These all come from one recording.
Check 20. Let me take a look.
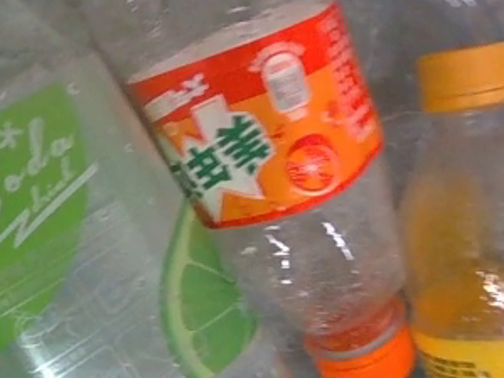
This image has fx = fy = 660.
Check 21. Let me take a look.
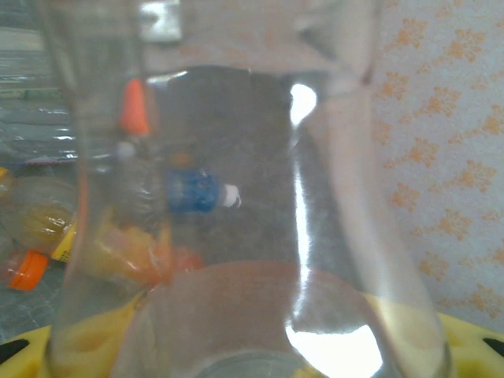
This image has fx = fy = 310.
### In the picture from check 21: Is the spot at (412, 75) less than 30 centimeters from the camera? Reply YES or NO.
NO

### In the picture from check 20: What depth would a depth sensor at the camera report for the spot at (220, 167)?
15.7 centimeters

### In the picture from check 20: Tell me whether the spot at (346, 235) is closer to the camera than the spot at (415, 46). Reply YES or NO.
YES

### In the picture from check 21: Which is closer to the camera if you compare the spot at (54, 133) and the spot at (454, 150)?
the spot at (54, 133)

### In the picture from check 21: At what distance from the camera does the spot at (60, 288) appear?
28.1 centimeters

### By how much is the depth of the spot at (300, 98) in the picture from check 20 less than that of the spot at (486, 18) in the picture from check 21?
34.0 centimeters

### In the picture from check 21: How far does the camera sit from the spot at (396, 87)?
59.7 centimeters

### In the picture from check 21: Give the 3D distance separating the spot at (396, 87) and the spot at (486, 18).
15.8 centimeters

